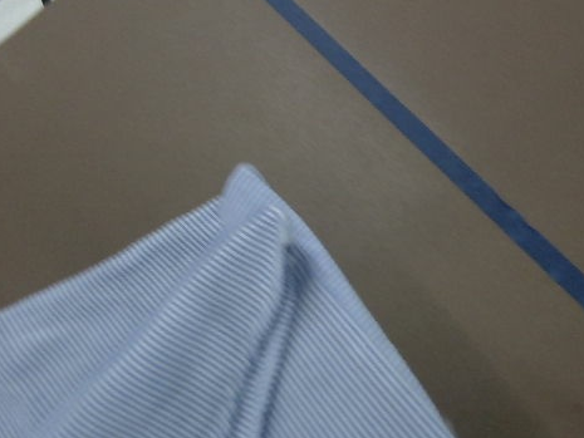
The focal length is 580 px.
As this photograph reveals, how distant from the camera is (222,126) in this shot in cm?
29.4

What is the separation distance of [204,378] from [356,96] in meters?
0.15

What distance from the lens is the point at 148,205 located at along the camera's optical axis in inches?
11.45

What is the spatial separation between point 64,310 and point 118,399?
63 millimetres

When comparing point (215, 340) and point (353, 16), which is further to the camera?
point (353, 16)

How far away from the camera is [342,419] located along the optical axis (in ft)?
0.74

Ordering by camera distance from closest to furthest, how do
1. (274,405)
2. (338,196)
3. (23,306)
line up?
(274,405), (338,196), (23,306)

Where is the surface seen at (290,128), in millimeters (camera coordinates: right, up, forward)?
(0, 44, 283)

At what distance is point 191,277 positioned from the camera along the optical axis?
250 mm

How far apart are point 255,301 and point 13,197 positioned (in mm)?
155

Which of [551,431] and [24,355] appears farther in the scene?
[24,355]

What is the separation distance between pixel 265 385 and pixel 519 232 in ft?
0.41

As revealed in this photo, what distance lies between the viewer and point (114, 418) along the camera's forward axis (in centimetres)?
24.2

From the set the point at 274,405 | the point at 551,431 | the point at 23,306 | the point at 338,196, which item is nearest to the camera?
the point at 551,431

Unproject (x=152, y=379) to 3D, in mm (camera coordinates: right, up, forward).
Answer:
(-58, -67, 243)

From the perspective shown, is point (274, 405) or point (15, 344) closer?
point (274, 405)

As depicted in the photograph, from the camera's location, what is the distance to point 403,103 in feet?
0.89

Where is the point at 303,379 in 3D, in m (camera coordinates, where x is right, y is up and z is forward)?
(0.005, -0.066, 0.236)

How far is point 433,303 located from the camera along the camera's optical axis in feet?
0.78

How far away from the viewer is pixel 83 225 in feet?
0.98

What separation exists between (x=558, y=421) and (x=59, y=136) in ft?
0.91

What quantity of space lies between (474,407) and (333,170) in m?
0.12

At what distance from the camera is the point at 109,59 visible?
328 mm
